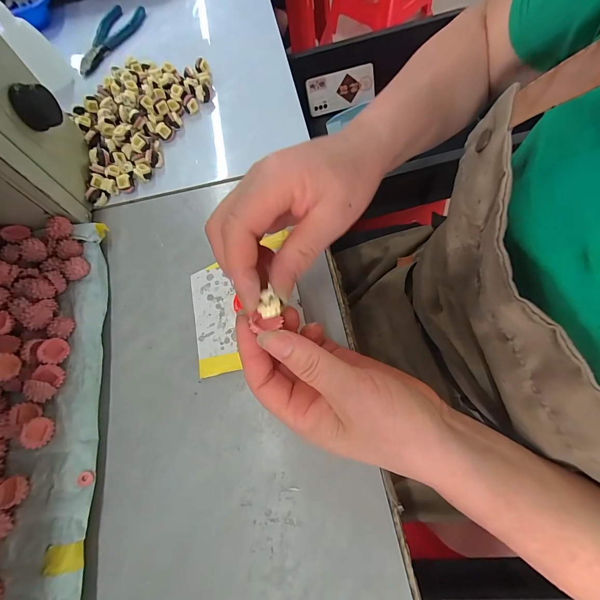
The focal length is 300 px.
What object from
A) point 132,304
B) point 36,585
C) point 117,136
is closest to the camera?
point 36,585

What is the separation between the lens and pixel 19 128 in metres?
0.23

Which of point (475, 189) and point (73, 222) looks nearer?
point (475, 189)

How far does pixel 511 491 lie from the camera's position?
0.17 m

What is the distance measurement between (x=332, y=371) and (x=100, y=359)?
7.52 inches

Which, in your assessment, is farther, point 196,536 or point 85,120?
point 85,120

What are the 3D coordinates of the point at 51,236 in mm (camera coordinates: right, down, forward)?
(-216, -55, 261)

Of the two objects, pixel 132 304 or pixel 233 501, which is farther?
pixel 132 304

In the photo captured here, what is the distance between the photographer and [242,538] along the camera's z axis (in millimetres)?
197

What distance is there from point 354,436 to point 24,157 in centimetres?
31.3

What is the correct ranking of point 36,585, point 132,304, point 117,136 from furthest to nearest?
point 117,136 > point 132,304 > point 36,585

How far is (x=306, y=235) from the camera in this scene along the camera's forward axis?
176mm

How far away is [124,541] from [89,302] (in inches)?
7.12

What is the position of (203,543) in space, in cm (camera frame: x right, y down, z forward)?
(-6.6, 16.6, 20.1)

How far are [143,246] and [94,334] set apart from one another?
91mm

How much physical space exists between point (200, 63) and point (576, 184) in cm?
38.0

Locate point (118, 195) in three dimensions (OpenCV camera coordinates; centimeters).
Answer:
(-18.3, -10.5, 30.3)

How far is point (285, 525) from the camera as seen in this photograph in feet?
0.65

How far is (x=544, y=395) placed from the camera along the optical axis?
0.581 ft

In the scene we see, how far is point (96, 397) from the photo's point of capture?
226 mm

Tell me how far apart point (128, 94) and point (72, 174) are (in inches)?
4.25

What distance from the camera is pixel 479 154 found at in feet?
0.63

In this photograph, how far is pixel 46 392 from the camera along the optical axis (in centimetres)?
21.5
